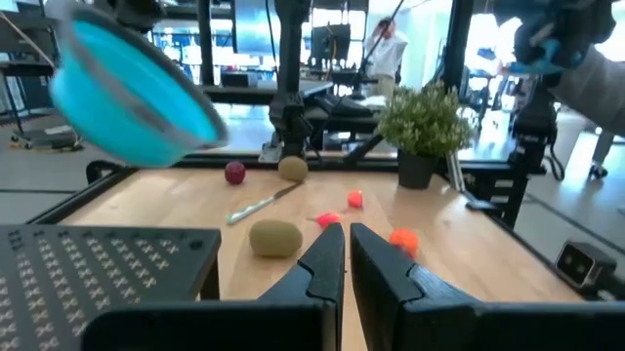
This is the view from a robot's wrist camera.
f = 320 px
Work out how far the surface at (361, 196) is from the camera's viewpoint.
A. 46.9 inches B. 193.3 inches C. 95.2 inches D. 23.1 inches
D.
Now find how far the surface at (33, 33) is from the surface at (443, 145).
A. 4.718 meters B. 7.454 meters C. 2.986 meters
A.
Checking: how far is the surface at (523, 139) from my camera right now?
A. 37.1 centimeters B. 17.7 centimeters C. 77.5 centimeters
C.
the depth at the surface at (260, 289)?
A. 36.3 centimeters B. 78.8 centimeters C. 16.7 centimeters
A.
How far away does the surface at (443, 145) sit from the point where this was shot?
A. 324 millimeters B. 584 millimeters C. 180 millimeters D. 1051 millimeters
B.
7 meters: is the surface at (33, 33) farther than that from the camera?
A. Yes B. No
B.
